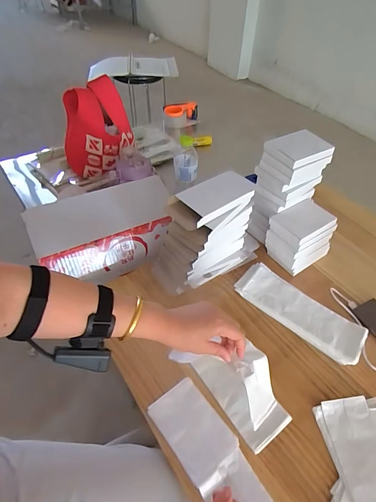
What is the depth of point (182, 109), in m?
1.377
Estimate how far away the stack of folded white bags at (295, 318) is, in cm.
67.2
